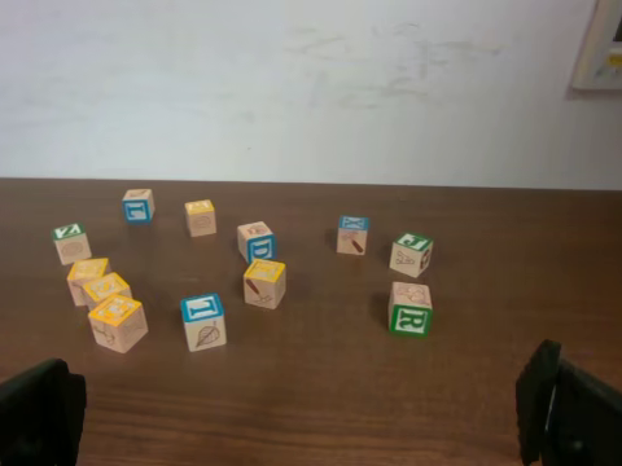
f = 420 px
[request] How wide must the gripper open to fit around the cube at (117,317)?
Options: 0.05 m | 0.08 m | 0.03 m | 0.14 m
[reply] 0.05 m
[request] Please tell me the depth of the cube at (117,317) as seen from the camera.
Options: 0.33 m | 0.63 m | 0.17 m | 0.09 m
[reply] 0.33 m
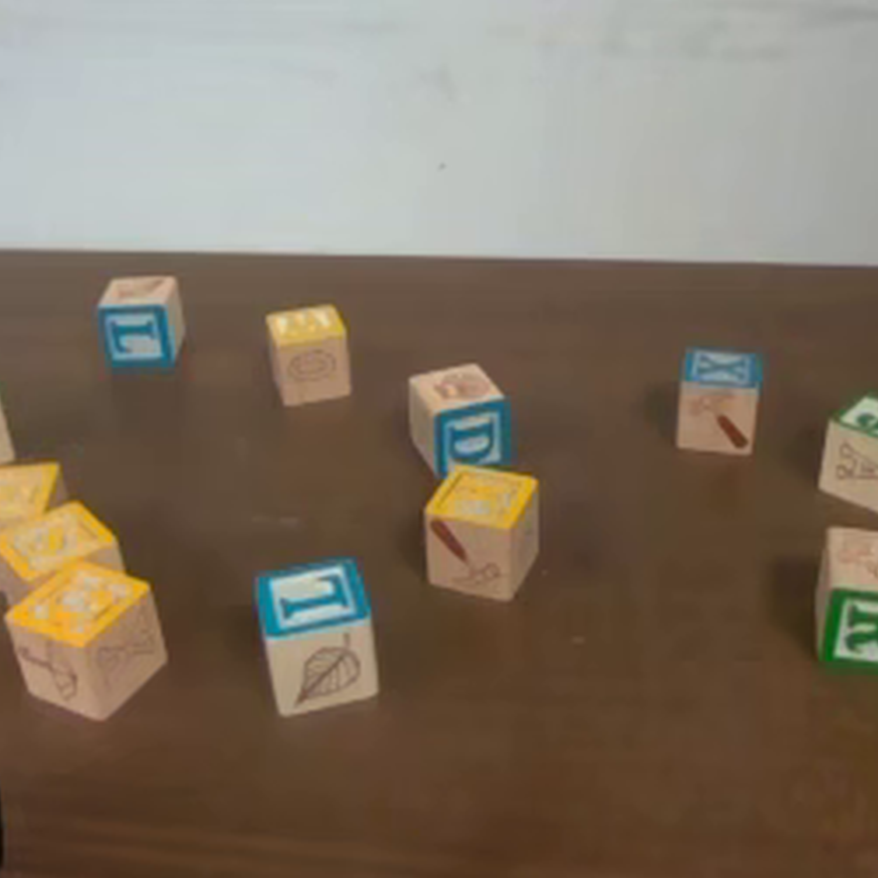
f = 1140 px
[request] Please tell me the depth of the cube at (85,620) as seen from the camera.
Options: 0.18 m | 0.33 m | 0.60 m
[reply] 0.33 m
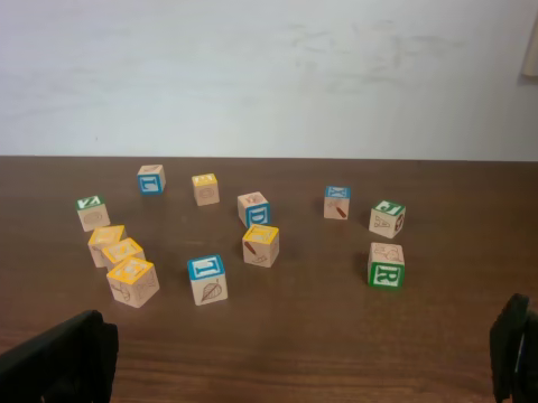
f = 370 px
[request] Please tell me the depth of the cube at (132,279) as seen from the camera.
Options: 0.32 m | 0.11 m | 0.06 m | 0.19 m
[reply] 0.32 m
